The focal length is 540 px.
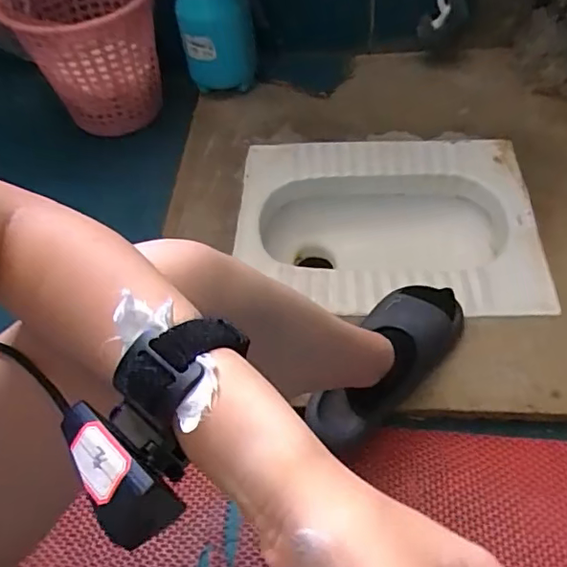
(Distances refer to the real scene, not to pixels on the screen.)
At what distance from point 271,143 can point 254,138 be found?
0.127 feet

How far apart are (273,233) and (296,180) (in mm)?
109

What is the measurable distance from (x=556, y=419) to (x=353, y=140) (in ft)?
1.98

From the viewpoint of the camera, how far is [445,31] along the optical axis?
1.09m

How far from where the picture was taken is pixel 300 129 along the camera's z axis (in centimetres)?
103.1

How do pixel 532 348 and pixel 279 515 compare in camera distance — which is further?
pixel 532 348

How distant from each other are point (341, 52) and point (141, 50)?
41.4 cm

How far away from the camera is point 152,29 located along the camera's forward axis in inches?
40.80

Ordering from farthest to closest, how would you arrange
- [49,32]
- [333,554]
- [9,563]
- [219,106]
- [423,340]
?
[219,106] → [49,32] → [423,340] → [9,563] → [333,554]

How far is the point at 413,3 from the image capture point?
105.1 cm

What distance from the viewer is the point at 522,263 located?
0.82m

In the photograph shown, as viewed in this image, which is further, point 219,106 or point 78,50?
point 219,106

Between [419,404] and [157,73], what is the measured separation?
32.95 inches

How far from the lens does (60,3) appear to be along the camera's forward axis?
43.47 inches

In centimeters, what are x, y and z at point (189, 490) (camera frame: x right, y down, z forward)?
(-11.8, 26.2, 69.1)

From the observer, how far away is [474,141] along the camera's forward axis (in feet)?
3.23

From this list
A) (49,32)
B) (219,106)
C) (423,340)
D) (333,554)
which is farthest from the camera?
(219,106)

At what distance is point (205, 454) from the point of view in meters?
0.23

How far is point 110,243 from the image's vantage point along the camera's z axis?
0.29m

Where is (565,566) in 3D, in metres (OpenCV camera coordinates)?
(0.338, 0.338, 0.636)

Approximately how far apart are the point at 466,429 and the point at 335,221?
44.3 centimetres

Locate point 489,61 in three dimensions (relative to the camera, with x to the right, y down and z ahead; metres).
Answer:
(0.425, -0.456, 1.085)

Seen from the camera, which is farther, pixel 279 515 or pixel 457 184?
pixel 457 184
